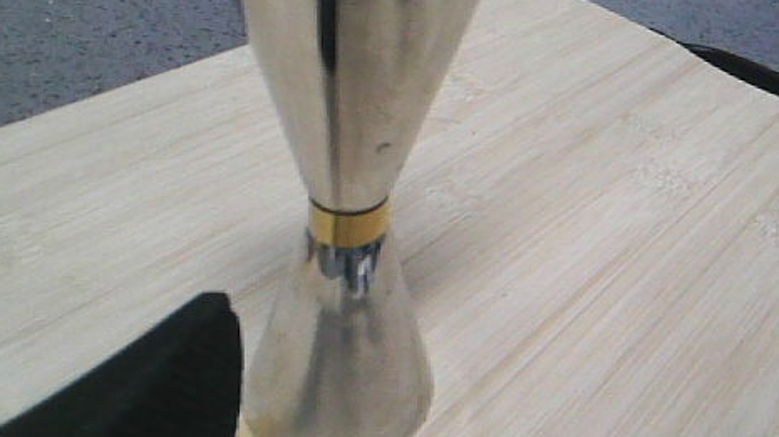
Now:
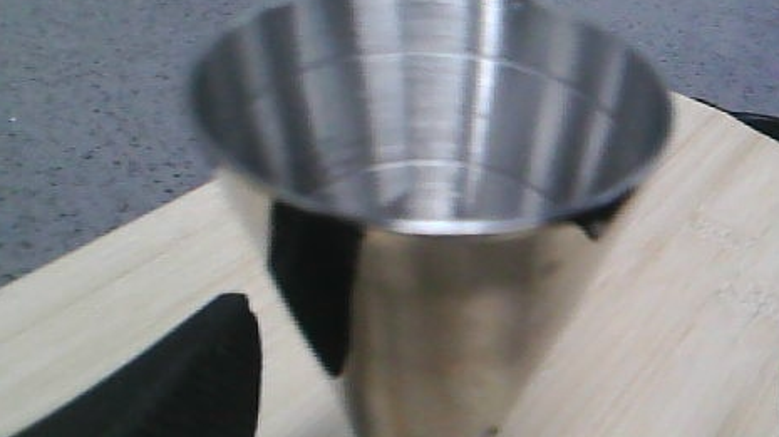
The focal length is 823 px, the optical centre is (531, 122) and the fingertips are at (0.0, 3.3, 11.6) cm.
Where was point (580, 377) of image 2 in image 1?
[502, 218]
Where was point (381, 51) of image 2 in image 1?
out of view
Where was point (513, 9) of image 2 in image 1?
out of view
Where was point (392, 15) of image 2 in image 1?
out of view
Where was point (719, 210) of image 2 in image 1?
[650, 113]
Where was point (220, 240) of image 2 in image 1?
[219, 98]
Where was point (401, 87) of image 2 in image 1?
out of view
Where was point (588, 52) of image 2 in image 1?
out of view
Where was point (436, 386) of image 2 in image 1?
[343, 91]
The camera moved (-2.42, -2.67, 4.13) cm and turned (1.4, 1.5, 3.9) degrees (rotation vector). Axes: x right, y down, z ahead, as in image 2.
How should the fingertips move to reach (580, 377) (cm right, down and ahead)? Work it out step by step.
Match in image 1: (502, 218)
Lens distortion: small
Without the rotation = (502, 218) rotated by (-1.4, -1.5, -3.9) degrees = (488, 241)
Shift in y = 241 - 377 = -136 px
Pixels from centre = 241 - 122 = 119 px
Depth = (focal length * move down - pixels from centre * move ahead) / shift = (823 * (-2.67) - 119 * 4.13) / (-136) = (-2197.41 - 491.47) / (-136) = -2688.88 / (-136) = 19.8 cm
Right of the camera = (x - centre x) * depth / focal length = (580 - 531) * 19.8 / 823 = 1.2 cm
Down from the camera = (y - centre y) * depth / focal length = (377 - 122) * 19.8 / 823 = 6.1 cm
Offset = (right, down, depth) - fingertips = (1.2, 6.1, 19.8) - (0.0, 3.3, 11.6) = (1.2, 2.8, 8.2) cm
Would closing now pinch that exact spot? no
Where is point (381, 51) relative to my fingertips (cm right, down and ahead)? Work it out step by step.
Match in image 1: out of view, so can't triangulate
Estimated depth ~ 10.2 cm
Right of the camera = (x - centre x) * depth / focal length = (381 - 531) * 10.2 / 823 = -1.9 cm
Down from the camera = (y - centre y) * depth / focal length = (51 - 122) * 10.2 / 823 = -0.9 cm
Offset = (right, down, depth) - fingertips = (-1.9, -0.9, 10.2) - (0.0, 3.3, 11.6) = (-1.9, -4.2, -1.4) cm
Would closing now pinch that exact spot? no
